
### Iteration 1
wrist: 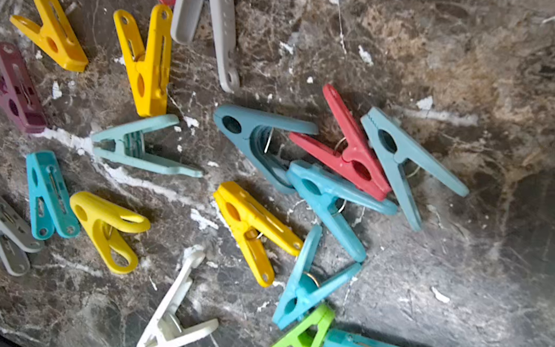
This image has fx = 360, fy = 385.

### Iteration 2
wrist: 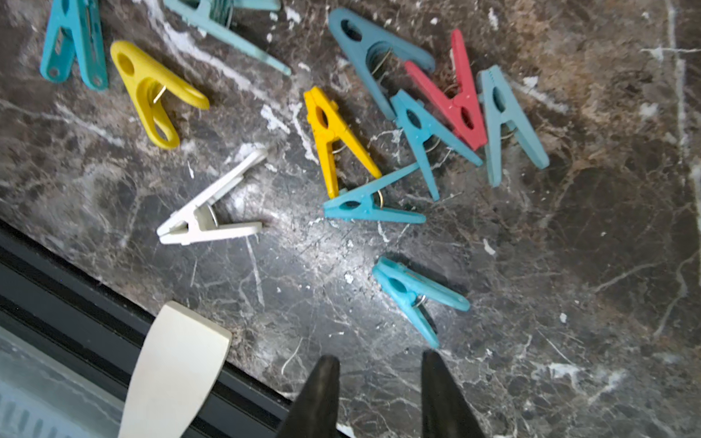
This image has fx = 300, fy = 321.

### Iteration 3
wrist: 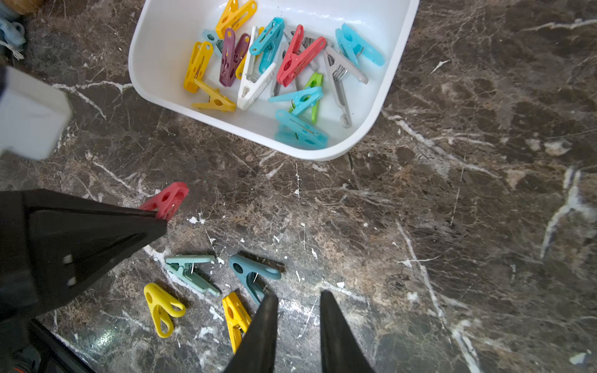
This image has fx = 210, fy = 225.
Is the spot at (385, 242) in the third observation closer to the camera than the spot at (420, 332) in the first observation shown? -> No.
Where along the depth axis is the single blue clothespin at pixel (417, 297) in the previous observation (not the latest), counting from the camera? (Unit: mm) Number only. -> 179
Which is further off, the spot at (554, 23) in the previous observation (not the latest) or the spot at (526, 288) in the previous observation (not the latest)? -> spot at (526, 288) in the previous observation (not the latest)
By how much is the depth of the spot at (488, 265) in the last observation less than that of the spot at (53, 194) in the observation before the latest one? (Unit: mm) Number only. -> 36
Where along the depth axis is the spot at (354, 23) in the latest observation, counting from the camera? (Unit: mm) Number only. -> 212
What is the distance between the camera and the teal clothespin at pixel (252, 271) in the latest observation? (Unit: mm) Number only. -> 205
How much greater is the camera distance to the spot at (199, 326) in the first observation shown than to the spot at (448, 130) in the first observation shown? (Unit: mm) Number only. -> 75
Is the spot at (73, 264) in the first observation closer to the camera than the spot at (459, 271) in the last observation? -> No.
